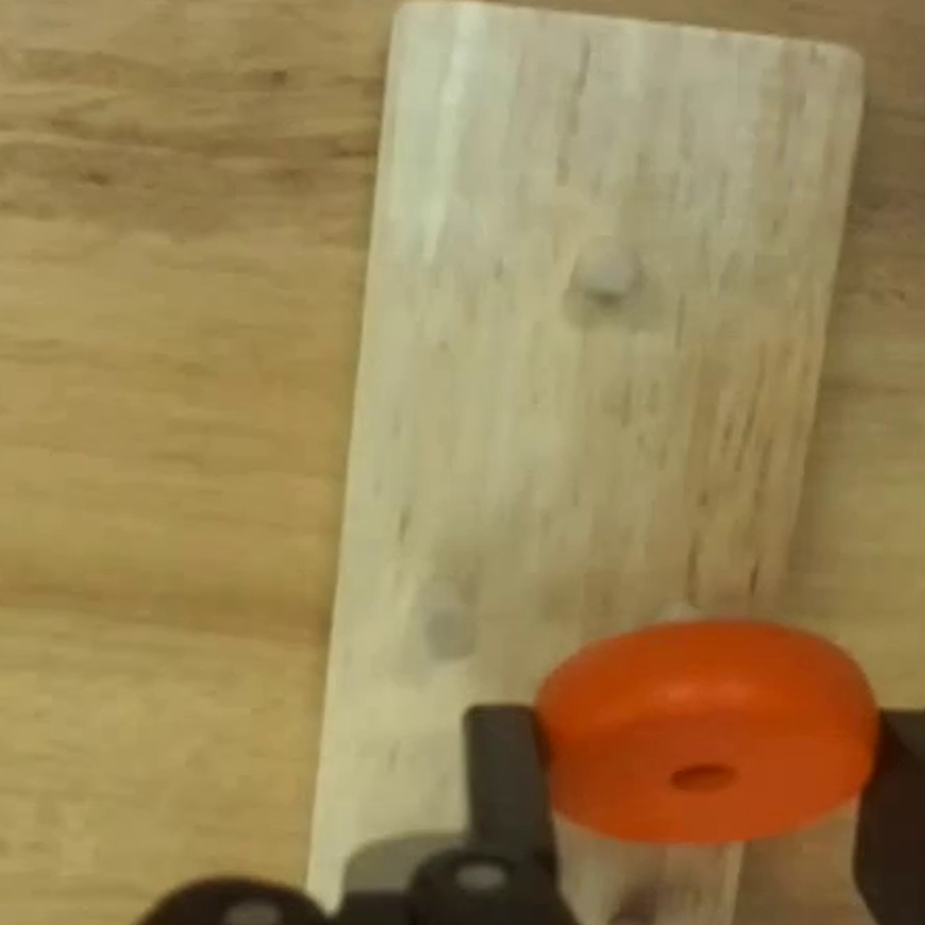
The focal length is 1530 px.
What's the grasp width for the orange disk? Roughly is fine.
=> 34 millimeters
